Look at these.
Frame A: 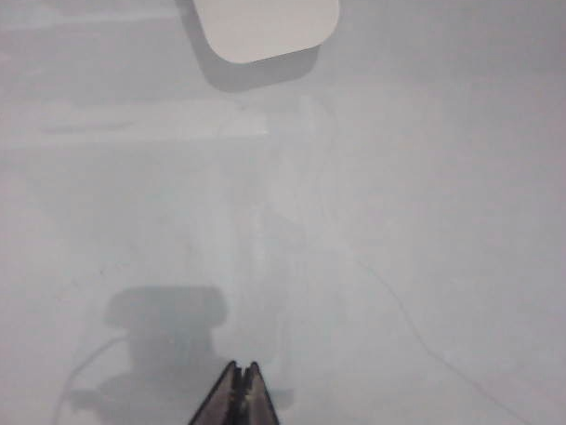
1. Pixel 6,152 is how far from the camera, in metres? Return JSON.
{"answer_m": 0.227}
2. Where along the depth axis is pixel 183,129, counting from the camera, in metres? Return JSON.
{"answer_m": 0.226}
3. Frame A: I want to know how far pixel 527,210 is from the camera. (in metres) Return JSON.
{"answer_m": 0.261}
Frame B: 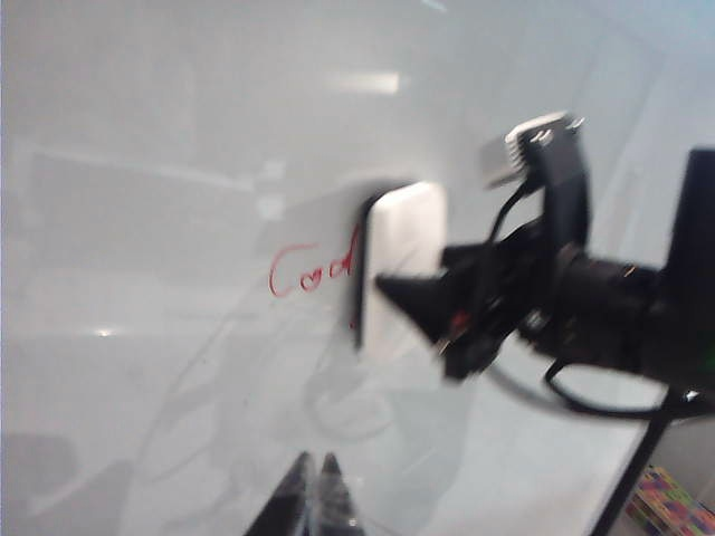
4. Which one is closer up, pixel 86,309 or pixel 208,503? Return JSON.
{"answer": "pixel 86,309"}
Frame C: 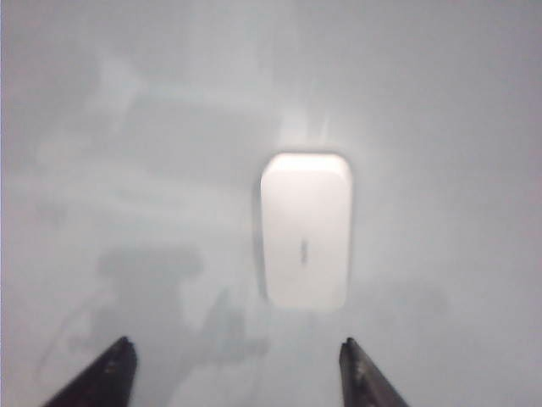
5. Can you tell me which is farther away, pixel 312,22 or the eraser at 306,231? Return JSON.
{"answer": "eraser at 306,231"}
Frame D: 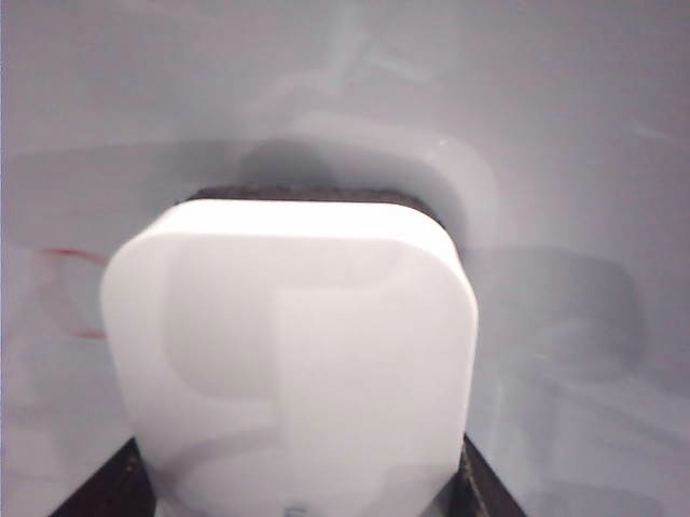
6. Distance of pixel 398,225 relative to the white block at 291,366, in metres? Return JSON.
{"answer_m": 0.029}
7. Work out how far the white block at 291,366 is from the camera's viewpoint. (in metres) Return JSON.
{"answer_m": 0.080}
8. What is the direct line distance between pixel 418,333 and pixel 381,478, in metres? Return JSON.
{"answer_m": 0.032}
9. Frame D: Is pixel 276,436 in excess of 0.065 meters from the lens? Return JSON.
{"answer": true}
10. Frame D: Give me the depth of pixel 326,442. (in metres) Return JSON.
{"answer_m": 0.086}
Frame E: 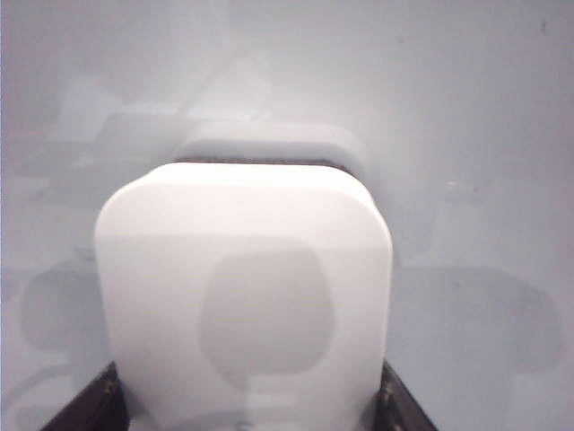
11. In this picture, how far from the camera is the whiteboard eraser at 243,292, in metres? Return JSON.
{"answer_m": 0.077}
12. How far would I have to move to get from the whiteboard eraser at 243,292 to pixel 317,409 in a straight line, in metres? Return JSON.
{"answer_m": 0.034}
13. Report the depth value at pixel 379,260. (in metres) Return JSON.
{"answer_m": 0.075}
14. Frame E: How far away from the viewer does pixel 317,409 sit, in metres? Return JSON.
{"answer_m": 0.090}
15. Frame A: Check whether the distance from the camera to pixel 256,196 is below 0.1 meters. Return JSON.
{"answer": false}
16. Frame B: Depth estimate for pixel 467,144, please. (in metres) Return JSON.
{"answer_m": 0.365}
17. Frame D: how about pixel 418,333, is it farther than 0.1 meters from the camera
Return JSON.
{"answer": false}
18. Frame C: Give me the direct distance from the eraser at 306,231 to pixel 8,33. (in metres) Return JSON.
{"answer_m": 0.232}
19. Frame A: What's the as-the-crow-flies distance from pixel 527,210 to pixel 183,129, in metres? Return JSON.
{"answer_m": 0.211}
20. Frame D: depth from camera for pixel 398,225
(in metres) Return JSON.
{"answer_m": 0.073}
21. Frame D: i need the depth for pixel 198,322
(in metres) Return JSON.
{"answer_m": 0.076}
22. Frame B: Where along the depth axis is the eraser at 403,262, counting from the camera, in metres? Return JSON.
{"answer_m": 0.354}
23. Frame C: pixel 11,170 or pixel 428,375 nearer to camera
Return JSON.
{"answer": "pixel 11,170"}
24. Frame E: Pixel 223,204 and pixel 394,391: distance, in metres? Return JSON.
{"answer_m": 0.054}
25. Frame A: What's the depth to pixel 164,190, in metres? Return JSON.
{"answer_m": 0.242}
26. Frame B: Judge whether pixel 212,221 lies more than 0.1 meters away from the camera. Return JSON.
{"answer": true}
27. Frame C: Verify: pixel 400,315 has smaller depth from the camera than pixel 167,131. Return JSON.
{"answer": false}
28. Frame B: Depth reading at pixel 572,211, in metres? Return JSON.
{"answer_m": 0.283}
